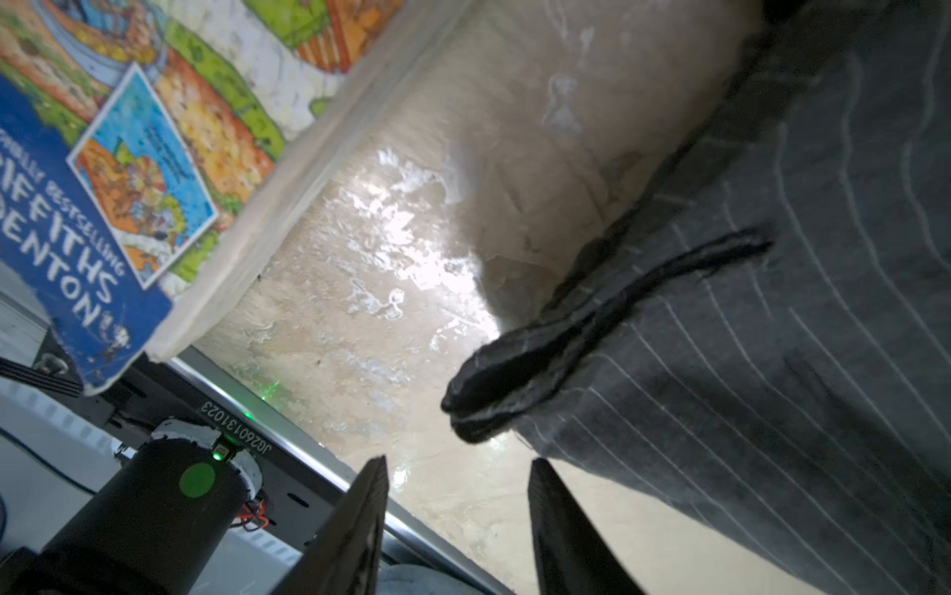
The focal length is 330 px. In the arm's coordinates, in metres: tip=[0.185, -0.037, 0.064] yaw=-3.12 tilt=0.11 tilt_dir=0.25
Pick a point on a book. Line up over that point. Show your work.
Book: at (103, 154)
Where the gripper would land: (469, 345)
Gap right in the picture ≈ -0.094 m
Gap up in the picture ≈ 0.077 m
Picture right, in the arm's axes = (cos(yaw), sin(yaw)) = (cos(-3.12), sin(-3.12)) = (-1.000, -0.022)
Picture up, in the arm's axes = (-sin(yaw), cos(yaw)) = (0.022, -1.000)
Move = gap right · picture right + gap up · picture up = -0.094 · (-1.000, -0.022) + 0.077 · (0.022, -1.000) = (0.096, -0.075) m
Target = tip + move = (0.185, -0.037) + (0.096, -0.075) = (0.281, -0.112) m
Distance to move = √(0.096² + (-0.075)²) = 0.122 m
Lined up already (within 0.02 m)? 0.122 ≥ 0.02, so no
